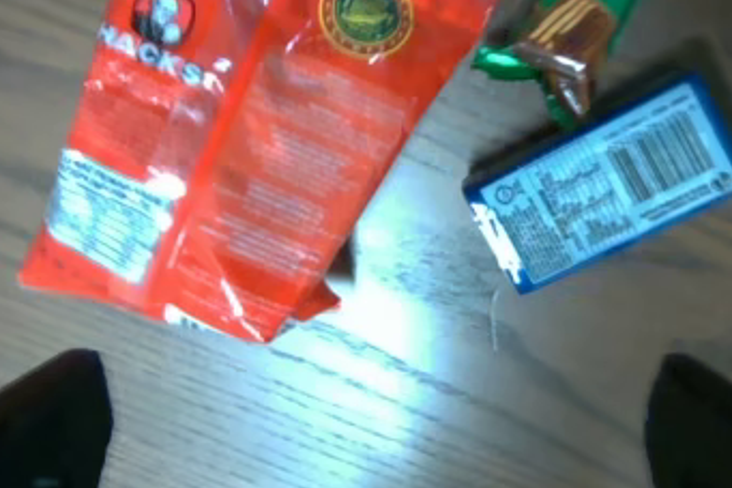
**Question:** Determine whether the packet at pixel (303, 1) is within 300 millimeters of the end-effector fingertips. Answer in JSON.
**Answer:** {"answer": true}

